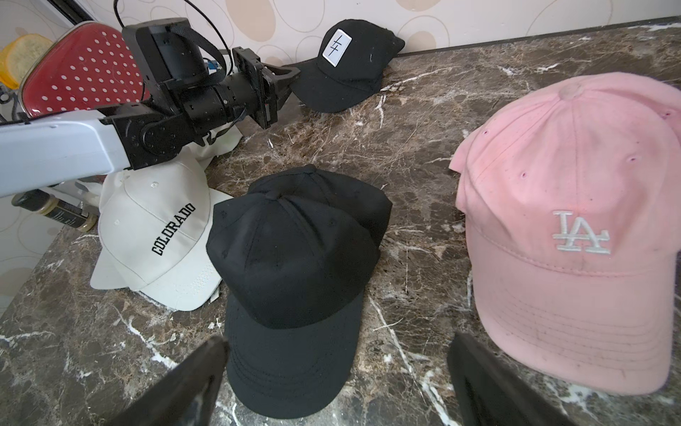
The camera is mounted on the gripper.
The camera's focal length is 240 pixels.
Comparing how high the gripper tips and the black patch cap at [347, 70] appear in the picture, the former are lower.
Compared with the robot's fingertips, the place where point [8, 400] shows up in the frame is lower.
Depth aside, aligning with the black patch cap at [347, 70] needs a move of 0.9 centimeters to the right and 10.7 centimeters up.
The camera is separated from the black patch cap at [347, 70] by 40.3 centimeters.
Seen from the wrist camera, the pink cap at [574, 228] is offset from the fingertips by 18.6 centimeters to the right.
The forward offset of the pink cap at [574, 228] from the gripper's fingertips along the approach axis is 10.3 centimeters.
